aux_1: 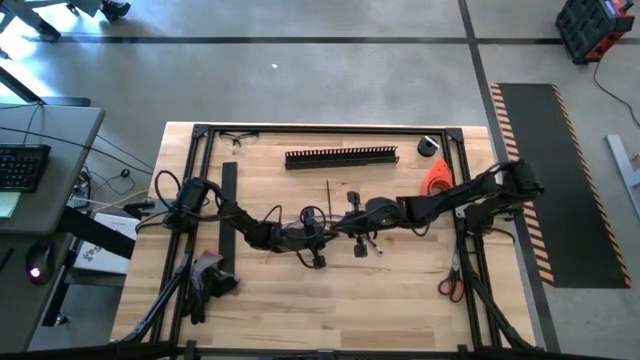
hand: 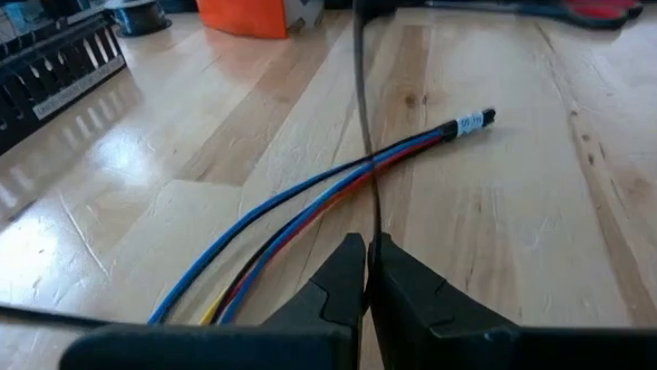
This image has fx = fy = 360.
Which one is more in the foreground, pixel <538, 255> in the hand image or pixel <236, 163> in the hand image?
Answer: Pixel <538, 255> in the hand image
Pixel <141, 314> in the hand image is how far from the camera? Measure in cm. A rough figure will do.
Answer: 14 cm
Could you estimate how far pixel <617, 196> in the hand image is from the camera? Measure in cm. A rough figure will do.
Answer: 17 cm
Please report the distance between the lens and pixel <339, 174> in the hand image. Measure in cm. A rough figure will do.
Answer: 20 cm
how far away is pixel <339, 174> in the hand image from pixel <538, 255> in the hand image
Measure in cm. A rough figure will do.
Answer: 10 cm
